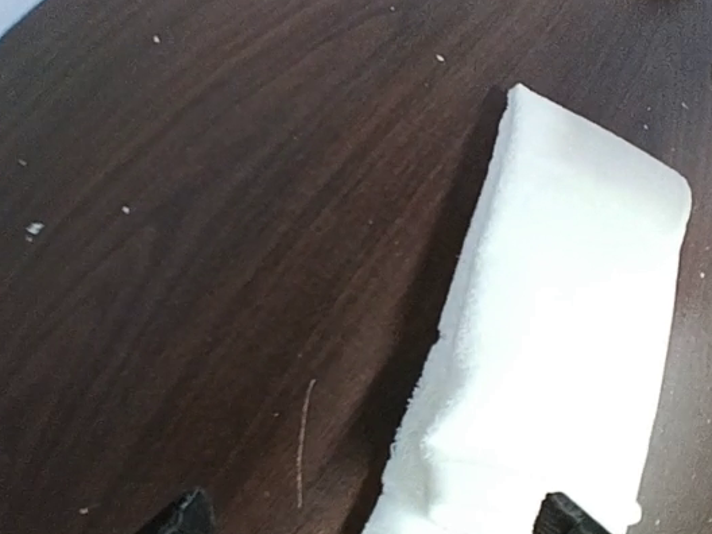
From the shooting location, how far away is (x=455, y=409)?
15.6cm

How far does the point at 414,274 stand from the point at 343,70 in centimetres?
12.8

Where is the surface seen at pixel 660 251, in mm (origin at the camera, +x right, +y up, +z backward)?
(167, 10, -211)

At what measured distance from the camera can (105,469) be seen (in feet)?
0.54

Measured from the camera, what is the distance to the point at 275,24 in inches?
10.07

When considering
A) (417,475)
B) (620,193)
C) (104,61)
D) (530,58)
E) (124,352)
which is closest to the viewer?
(417,475)

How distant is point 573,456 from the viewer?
0.16 meters

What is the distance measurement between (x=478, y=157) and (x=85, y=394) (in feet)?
0.75

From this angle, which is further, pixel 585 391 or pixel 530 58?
pixel 530 58

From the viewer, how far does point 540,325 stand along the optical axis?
18.0 centimetres

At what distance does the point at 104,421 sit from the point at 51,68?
0.23m

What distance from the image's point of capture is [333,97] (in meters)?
0.24

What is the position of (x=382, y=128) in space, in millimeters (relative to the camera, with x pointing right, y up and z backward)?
(14, 74, -234)

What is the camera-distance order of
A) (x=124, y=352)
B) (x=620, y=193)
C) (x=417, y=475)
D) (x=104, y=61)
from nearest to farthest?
1. (x=417, y=475)
2. (x=124, y=352)
3. (x=620, y=193)
4. (x=104, y=61)

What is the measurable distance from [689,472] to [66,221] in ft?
1.18

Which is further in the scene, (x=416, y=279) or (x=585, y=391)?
(x=416, y=279)

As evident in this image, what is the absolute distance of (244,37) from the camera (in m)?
0.25

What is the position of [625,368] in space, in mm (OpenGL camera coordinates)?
(128, -47, -186)

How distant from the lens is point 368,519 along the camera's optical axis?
16.9 centimetres

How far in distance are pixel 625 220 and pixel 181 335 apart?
22.7 cm

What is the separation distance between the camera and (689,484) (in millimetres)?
182

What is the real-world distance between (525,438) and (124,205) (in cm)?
21.1

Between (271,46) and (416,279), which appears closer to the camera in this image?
(416,279)
